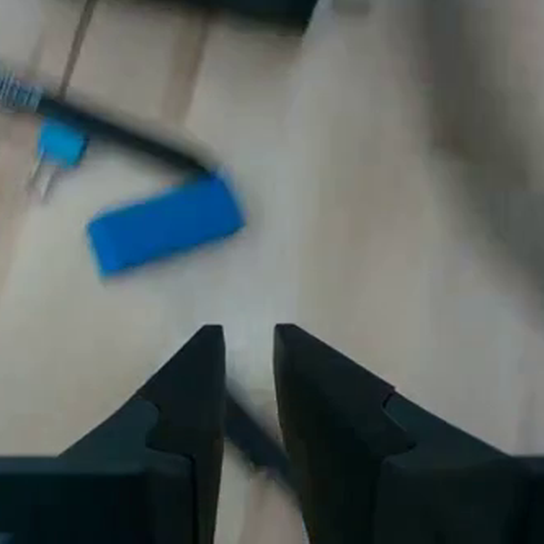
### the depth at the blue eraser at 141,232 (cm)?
Seen from the camera, the blue eraser at 141,232 lies at a depth of 17.1 cm.

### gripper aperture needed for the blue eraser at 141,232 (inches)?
The blue eraser at 141,232 is roughly 0.8 in across.

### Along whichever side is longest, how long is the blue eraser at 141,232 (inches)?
Along its longest axis, the blue eraser at 141,232 measures 2.0 in.

